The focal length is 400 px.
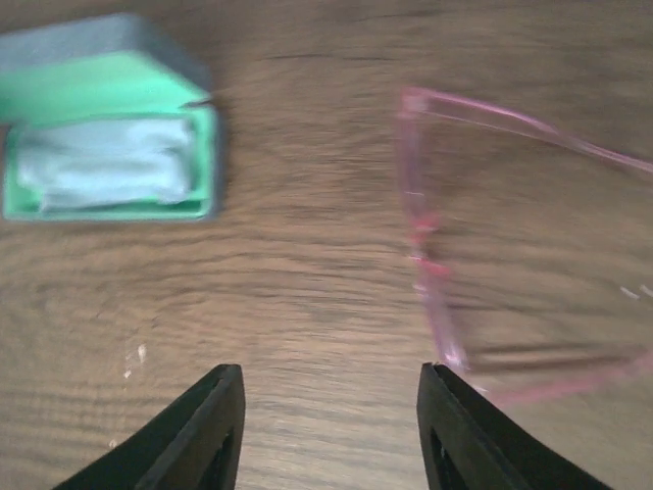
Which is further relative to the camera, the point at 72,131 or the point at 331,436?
the point at 72,131

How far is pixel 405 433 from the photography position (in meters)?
0.208

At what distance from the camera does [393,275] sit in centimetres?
21.2

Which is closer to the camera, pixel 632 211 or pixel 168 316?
pixel 632 211

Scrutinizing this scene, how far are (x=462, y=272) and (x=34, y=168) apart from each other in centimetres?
28.1

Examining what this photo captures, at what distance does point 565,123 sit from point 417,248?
0.307 ft

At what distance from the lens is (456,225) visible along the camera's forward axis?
0.204 m

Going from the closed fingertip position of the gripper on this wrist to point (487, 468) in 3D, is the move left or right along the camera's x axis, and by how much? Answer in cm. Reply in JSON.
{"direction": "right", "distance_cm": 2.4}

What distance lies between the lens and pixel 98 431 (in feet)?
0.856

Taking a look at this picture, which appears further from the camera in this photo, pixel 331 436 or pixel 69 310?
pixel 69 310

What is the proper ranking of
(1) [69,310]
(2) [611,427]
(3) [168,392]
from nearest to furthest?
(2) [611,427], (3) [168,392], (1) [69,310]

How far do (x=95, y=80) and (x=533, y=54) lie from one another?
0.715 feet

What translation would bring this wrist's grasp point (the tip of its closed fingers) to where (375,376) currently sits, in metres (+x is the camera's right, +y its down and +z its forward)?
(0.026, 0.036, 0.118)

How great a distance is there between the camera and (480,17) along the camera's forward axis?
0.671ft

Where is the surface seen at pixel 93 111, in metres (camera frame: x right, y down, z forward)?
(-0.139, -0.080, 0.238)

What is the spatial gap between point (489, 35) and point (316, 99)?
96 mm

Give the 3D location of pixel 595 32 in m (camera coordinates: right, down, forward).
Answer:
(0.130, -0.102, 0.190)

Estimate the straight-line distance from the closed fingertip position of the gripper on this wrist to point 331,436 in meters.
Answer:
0.142

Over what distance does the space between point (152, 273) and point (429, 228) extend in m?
0.173

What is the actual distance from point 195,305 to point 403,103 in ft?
0.556

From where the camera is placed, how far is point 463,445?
0.072m

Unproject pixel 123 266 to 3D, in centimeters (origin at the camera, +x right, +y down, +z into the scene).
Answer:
(-13.2, 1.4, 26.0)

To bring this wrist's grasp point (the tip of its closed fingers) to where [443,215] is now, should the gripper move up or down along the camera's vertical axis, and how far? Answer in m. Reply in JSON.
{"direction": "up", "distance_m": 0.049}

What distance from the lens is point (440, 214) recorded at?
20.7 centimetres

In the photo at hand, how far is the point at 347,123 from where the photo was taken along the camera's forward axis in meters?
0.222

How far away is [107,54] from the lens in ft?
0.555

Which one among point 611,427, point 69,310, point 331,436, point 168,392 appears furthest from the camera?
point 69,310
